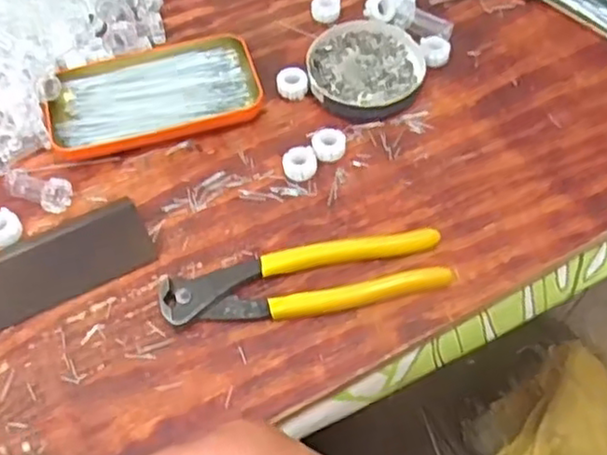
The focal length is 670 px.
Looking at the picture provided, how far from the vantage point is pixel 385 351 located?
0.379 m

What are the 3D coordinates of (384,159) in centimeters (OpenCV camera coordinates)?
(5.4, -4.5, 45.0)

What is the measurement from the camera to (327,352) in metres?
0.379

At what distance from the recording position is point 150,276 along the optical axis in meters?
0.407

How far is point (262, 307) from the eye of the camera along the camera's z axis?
1.271 feet

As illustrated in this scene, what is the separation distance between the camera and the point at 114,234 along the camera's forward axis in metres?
0.411

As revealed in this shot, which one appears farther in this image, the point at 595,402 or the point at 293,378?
the point at 595,402

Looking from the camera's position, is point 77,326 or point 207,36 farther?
point 207,36

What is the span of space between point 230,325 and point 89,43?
0.798 feet

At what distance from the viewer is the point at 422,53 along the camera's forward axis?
19.10 inches

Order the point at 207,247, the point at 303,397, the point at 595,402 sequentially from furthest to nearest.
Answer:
the point at 595,402, the point at 207,247, the point at 303,397

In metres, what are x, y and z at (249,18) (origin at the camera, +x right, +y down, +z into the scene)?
(-0.042, -0.164, 0.526)

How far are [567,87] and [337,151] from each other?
0.578ft

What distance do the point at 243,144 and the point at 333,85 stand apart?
7.7cm

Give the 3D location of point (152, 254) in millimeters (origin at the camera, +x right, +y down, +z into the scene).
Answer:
(-94, 17, 416)

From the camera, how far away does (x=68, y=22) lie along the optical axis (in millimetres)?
475

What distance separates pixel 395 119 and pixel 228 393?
0.219 meters

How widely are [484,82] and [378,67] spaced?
0.252 ft

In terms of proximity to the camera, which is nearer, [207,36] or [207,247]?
[207,247]

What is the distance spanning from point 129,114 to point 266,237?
13.9 cm

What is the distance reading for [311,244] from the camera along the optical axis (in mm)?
401

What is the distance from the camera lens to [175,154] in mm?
457

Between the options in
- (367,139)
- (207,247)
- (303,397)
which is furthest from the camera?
(367,139)
